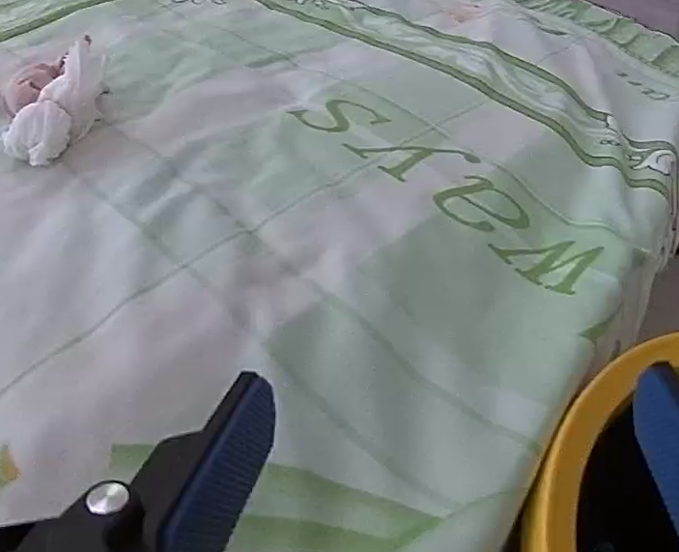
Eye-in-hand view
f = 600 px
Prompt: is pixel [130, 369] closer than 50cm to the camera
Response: yep

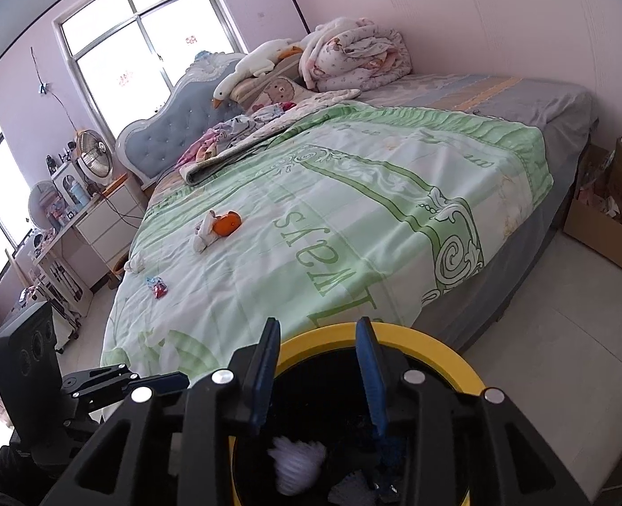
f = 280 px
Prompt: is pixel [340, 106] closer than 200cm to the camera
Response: yep

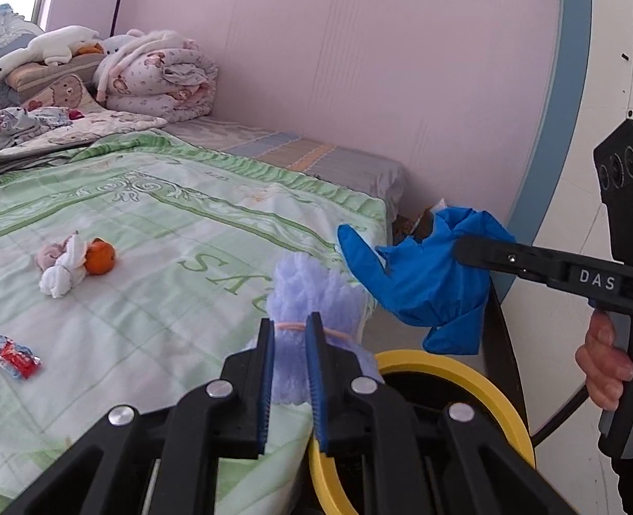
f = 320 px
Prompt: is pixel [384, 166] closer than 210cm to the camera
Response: yep

